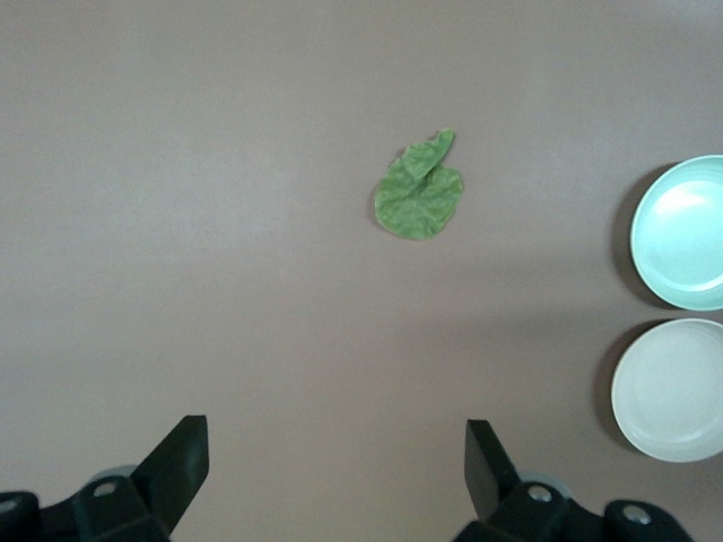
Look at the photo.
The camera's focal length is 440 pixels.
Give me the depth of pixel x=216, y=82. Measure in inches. 21.9 in
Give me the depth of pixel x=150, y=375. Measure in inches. 23.6 in
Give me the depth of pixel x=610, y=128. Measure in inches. 22.3 in
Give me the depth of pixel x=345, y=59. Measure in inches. 21.8 in
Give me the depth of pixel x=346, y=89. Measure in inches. 22.0 in
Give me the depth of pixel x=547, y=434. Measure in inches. 24.0 in
